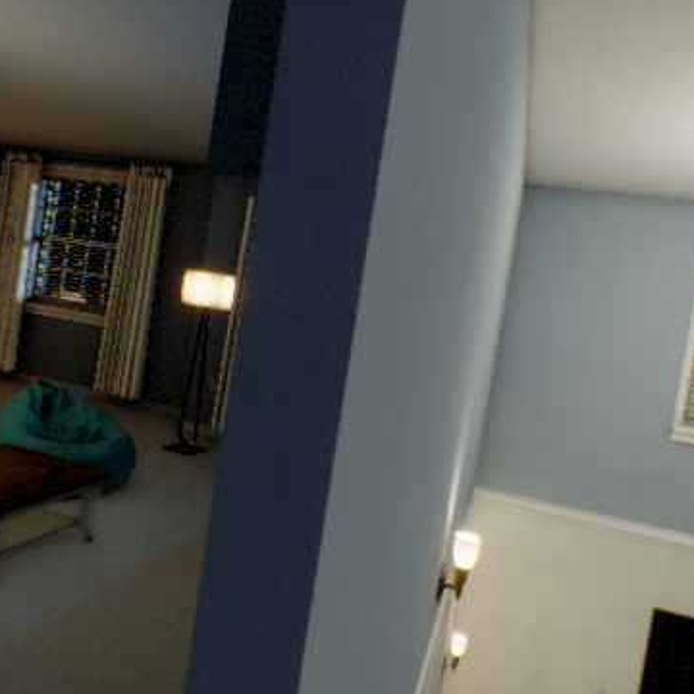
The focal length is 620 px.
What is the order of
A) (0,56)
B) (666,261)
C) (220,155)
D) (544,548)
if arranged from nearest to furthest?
(220,155), (0,56), (666,261), (544,548)

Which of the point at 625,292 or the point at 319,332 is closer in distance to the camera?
the point at 319,332

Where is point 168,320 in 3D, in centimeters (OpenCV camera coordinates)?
(-179, -27, 621)

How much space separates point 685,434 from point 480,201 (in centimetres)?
378

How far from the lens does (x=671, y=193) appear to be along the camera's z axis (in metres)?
4.38

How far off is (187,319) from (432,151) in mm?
5592

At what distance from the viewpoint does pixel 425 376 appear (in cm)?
111

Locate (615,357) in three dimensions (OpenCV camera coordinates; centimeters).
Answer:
(204, 7, 466)

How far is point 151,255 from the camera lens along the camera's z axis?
19.8 feet

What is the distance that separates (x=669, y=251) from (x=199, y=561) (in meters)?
3.88

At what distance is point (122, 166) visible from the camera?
6.31m

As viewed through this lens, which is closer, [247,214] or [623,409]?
[623,409]

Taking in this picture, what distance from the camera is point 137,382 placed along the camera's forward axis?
241 inches

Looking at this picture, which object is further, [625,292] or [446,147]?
[625,292]

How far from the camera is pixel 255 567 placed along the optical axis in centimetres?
62

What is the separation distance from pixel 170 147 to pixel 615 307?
400cm

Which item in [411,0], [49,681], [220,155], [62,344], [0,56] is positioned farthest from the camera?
[62,344]

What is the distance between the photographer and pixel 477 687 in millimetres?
5014

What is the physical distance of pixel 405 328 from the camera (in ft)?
2.78

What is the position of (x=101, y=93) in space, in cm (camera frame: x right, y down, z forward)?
(-165, -170, 409)

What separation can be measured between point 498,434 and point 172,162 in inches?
161

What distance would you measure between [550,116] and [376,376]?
2.97 m

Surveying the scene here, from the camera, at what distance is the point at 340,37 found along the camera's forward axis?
23.0 inches
